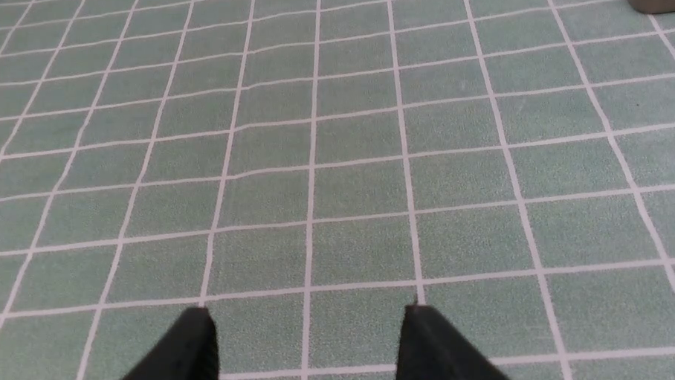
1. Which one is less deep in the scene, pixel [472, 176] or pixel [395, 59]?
Pixel [472, 176]
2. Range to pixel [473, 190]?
31.8 centimetres
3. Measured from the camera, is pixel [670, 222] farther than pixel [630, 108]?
Nope
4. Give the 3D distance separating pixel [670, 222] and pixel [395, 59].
17.7 centimetres
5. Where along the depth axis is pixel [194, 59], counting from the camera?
43.5 centimetres
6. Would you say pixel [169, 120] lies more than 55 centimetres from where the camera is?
Nope
